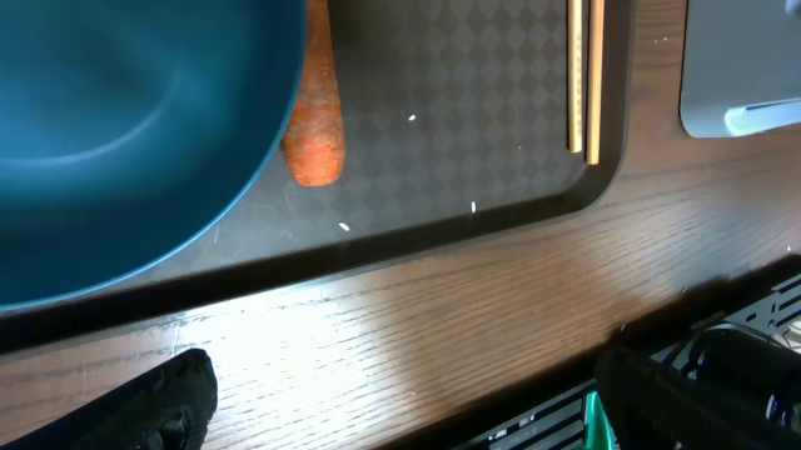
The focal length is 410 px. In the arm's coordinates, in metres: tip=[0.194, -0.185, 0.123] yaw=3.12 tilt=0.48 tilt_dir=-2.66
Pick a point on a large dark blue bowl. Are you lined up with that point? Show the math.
Large dark blue bowl: at (148, 83)
Going straight down, the gripper lands at: (296, 237)
Offset right in the picture ≈ -0.059 m
Offset up in the picture ≈ 0.074 m
Picture right, in the arm's axes = (cos(yaw), sin(yaw)) = (cos(3.12), sin(3.12)) = (-1.000, 0.022)
Picture up, in the arm's axes = (-sin(yaw), cos(yaw)) = (-0.022, -1.000)
Move = offset right · picture right + offset up · picture up = -0.059 · (-1.000, 0.022) + 0.074 · (-0.022, -1.000) = (0.057, -0.075) m
Goal = tip + move = (0.194, -0.185) + (0.057, -0.075) = (0.251, -0.260) m
Length of the move = √(0.057² + (-0.075)²) = 0.094 m
Lined up (within 0.02 m)? 0.094 ≥ 0.02, so no
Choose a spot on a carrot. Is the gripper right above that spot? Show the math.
Carrot: at (316, 131)
Going straight down, the gripper lands at: (296, 237)
Offset right in the picture ≈ 0.006 m
Offset up in the picture ≈ 0.054 m
Picture right, in the arm's axes = (cos(yaw), sin(yaw)) = (cos(3.12), sin(3.12)) = (-1.000, 0.022)
Picture up, in the arm's axes = (-sin(yaw), cos(yaw)) = (-0.022, -1.000)
Move = offset right · picture right + offset up · picture up = 0.006 · (-1.000, 0.022) + 0.054 · (-0.022, -1.000) = (-0.007, -0.054) m
Goal = tip + move = (0.194, -0.185) + (-0.007, -0.054) = (0.187, -0.239) m
Length of the move = √((-0.007)² + (-0.054)²) = 0.054 m
Lined up (within 0.02 m)? 0.054 ≥ 0.02, so no
